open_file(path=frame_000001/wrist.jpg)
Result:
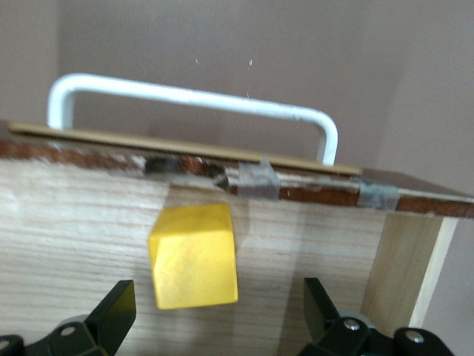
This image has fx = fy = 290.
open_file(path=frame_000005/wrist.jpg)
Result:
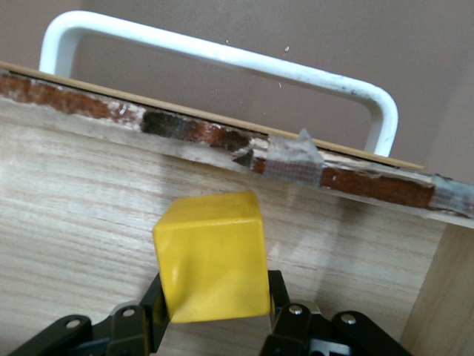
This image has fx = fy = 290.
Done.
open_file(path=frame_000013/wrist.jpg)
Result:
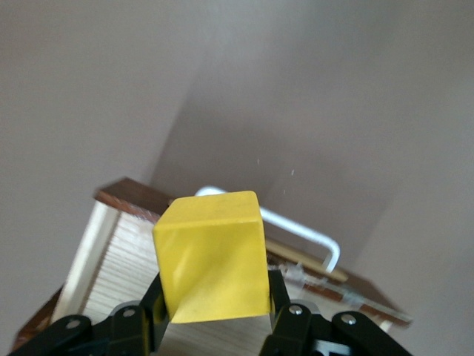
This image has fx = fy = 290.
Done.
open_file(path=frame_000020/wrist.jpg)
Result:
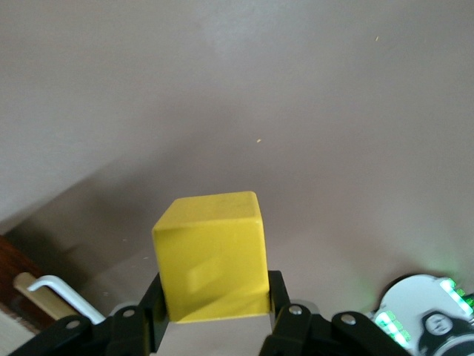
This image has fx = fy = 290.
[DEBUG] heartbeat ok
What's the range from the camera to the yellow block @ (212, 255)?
about 12.2 centimetres
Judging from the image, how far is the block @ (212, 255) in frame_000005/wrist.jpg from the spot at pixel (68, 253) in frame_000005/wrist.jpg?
about 10.7 centimetres
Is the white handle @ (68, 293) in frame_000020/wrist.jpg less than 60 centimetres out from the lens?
yes
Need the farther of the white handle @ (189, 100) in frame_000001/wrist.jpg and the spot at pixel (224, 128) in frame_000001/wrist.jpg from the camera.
the spot at pixel (224, 128) in frame_000001/wrist.jpg
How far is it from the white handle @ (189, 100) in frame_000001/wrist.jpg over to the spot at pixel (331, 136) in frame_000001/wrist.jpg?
about 8.4 centimetres
